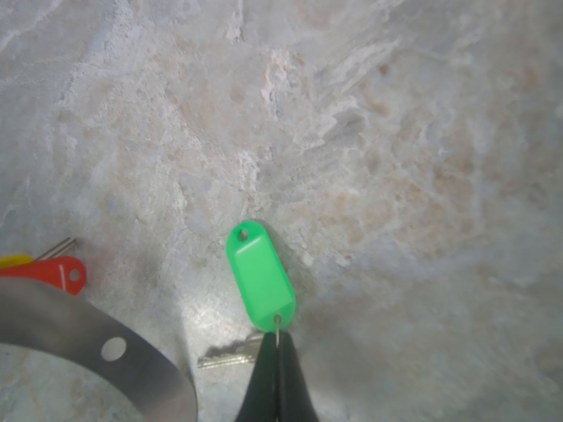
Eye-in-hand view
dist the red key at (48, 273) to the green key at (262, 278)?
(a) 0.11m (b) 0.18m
a

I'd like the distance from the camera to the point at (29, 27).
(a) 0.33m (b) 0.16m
b

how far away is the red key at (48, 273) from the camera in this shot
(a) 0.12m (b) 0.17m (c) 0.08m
a

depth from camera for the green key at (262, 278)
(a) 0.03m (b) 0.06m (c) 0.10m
c

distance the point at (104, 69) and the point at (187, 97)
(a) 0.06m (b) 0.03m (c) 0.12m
a

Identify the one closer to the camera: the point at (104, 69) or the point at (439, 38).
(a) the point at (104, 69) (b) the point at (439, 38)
b

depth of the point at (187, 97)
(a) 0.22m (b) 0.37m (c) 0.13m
c

